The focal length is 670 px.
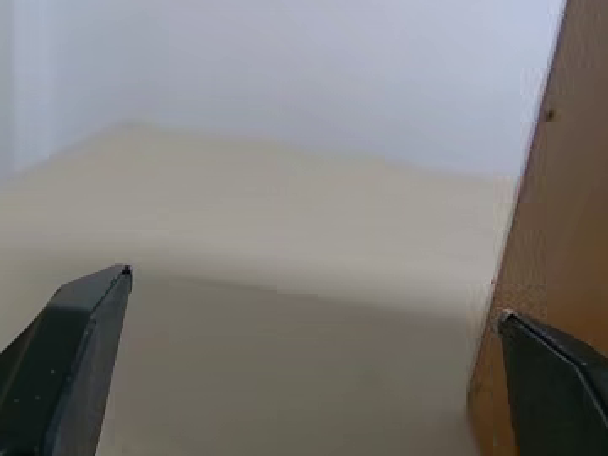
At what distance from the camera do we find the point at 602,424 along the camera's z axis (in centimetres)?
8.0

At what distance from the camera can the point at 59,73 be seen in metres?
0.77

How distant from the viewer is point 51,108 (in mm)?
780

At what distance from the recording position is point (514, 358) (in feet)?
0.35

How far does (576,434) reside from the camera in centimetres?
8.5

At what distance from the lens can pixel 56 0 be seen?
748mm

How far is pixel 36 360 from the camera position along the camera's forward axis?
2.98 inches

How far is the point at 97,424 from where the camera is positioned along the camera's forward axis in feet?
0.28

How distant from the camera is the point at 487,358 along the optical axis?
11.36 inches
